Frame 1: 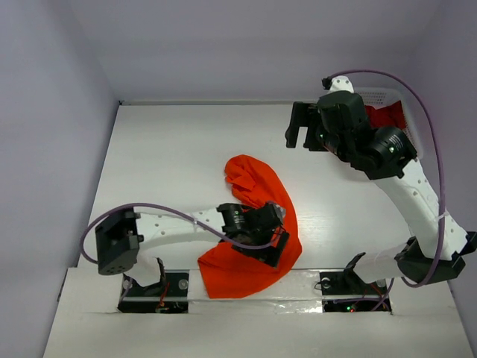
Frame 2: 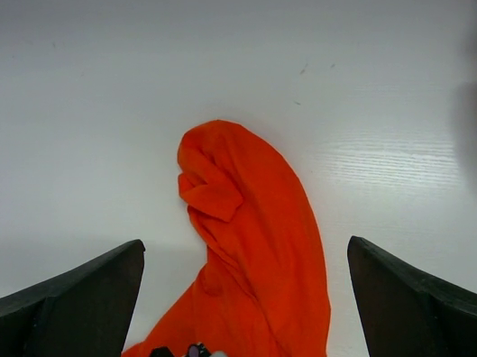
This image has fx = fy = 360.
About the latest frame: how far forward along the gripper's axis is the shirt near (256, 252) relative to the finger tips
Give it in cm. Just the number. 17.5
